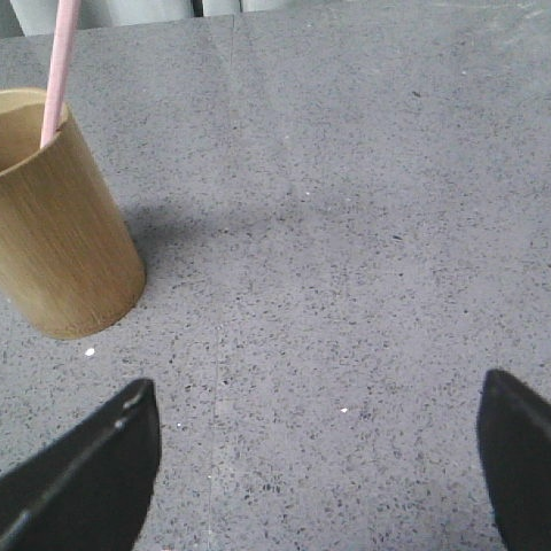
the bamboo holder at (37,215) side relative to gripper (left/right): left
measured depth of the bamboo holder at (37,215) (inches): 11.1
